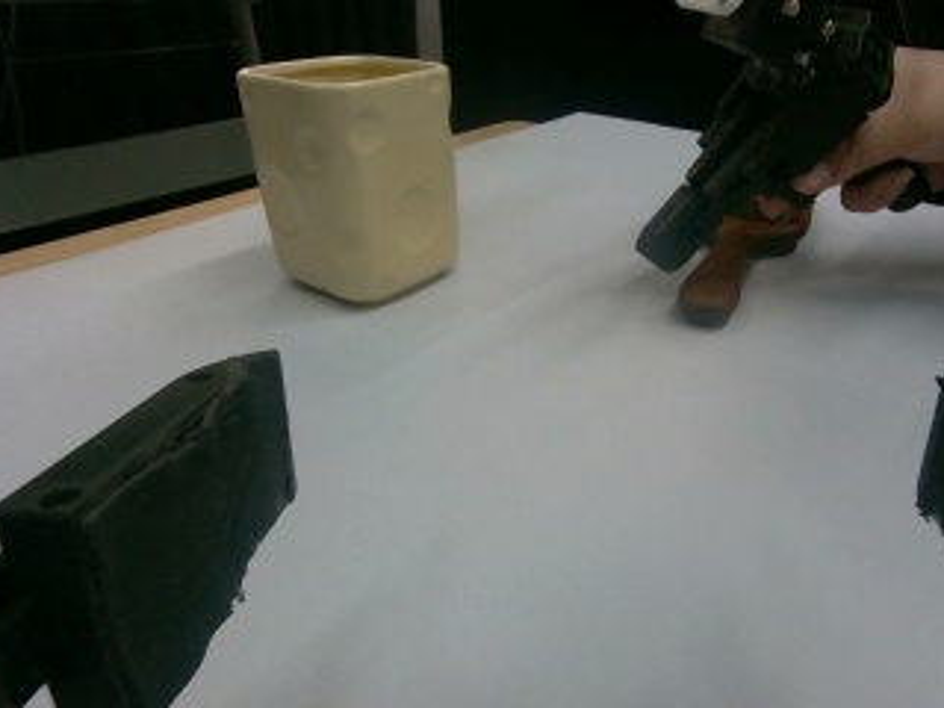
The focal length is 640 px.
<question>How broad is the cup in centimetres? Roughly is fine. Number only.</question>
<answer>10</answer>
<question>Estimate depth: the cup. (in centimetres) Roughly is fine. Number only.</question>
<answer>29</answer>
